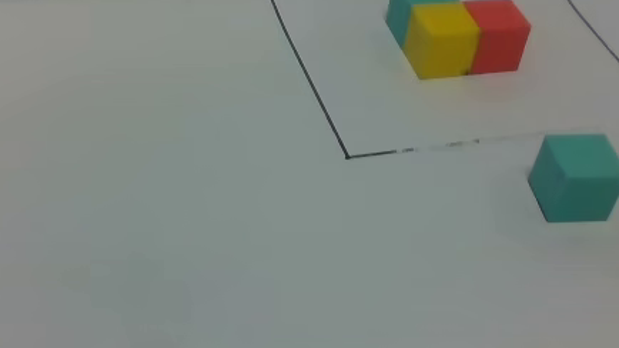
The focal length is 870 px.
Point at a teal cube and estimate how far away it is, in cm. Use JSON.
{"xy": [576, 176], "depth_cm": 49.9}
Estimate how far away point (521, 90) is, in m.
0.61
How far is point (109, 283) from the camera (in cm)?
47.1
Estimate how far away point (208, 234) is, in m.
0.50
